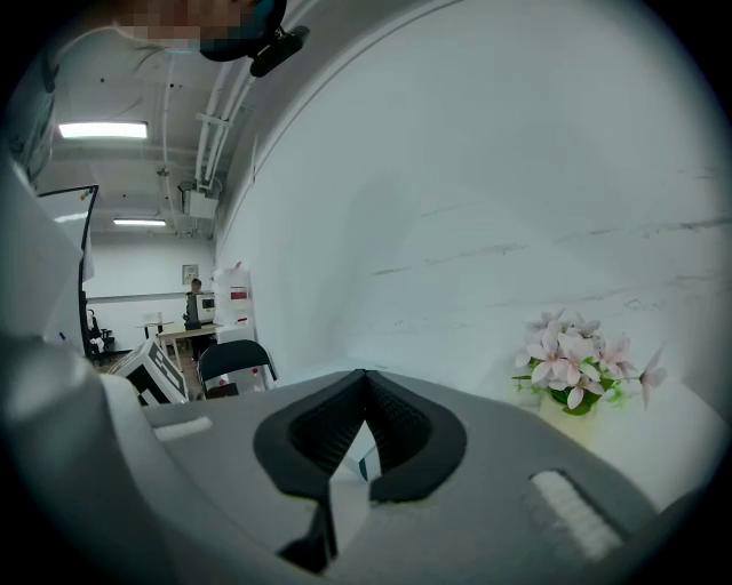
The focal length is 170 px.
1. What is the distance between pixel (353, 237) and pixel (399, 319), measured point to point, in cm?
Approximately 26.6 centimeters.
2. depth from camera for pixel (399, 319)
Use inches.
Approximately 16.1 inches.
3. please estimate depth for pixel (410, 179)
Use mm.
Approximately 365 millimeters.
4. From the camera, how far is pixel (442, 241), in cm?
Approximately 33.4 centimeters.
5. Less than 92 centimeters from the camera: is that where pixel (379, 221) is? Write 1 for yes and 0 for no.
1
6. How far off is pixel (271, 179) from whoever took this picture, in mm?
Approximately 913 millimeters.
